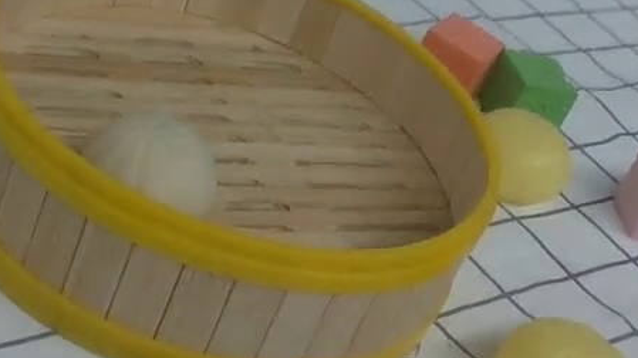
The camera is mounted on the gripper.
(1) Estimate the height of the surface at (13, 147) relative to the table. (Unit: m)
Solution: 0.053 m
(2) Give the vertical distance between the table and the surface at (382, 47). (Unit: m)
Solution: 0.061 m
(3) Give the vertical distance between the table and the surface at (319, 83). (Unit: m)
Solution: 0.033 m
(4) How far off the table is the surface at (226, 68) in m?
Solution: 0.030 m
